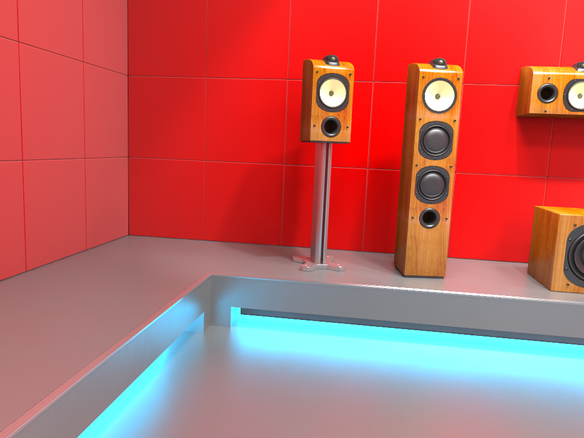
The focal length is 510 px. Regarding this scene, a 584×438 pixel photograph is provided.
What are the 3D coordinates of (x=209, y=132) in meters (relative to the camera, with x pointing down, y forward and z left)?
(-0.53, 3.09, 0.50)

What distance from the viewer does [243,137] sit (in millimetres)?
3069

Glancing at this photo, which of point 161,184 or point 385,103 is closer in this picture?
point 385,103

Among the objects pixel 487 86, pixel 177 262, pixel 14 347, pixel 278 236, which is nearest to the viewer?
pixel 14 347

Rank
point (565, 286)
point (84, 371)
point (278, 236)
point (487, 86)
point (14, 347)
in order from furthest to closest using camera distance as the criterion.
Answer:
1. point (278, 236)
2. point (487, 86)
3. point (565, 286)
4. point (14, 347)
5. point (84, 371)

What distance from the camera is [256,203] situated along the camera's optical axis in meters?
3.11

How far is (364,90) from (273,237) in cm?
103

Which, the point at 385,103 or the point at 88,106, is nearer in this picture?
the point at 88,106

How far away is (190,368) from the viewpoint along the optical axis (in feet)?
6.38

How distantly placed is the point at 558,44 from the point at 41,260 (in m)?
2.89

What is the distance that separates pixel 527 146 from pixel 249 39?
171 centimetres

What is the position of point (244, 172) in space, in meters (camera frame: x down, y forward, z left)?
(-0.28, 3.10, 0.29)

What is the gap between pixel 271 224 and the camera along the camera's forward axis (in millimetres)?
3116

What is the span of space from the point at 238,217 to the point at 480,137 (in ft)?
4.93

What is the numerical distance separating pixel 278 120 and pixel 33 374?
207cm

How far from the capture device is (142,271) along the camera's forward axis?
7.83 feet

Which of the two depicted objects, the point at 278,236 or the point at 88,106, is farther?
the point at 278,236

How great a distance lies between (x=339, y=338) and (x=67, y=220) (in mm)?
1487

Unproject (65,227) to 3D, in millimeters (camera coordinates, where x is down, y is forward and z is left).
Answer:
(45, 2565, 1150)

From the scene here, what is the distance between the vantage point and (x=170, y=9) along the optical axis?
303cm

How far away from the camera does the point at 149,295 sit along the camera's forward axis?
6.63 feet

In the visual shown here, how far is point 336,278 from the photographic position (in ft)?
7.88

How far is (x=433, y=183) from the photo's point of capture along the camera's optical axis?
2.40 meters
